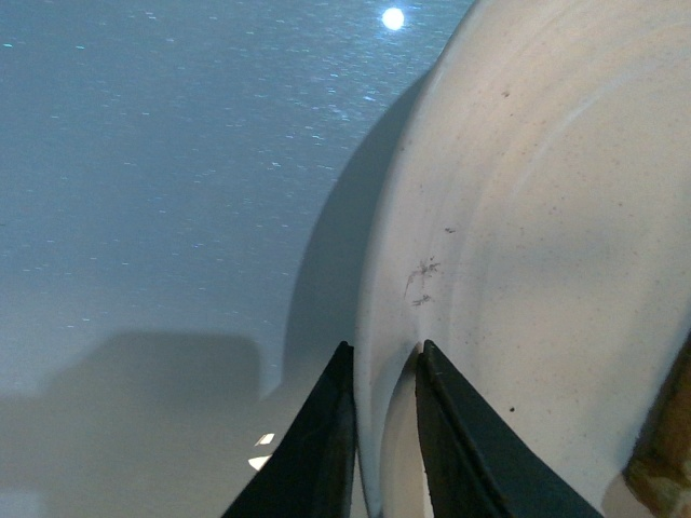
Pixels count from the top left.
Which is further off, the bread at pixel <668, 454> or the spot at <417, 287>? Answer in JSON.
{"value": "bread at pixel <668, 454>"}
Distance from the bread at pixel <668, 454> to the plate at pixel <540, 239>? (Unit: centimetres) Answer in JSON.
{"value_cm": 7.2}
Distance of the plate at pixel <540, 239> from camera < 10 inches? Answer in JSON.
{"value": true}
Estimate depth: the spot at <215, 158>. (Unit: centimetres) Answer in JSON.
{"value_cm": 10.6}
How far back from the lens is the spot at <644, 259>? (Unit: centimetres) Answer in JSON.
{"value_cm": 11.5}
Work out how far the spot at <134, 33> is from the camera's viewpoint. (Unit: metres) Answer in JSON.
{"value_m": 0.101}
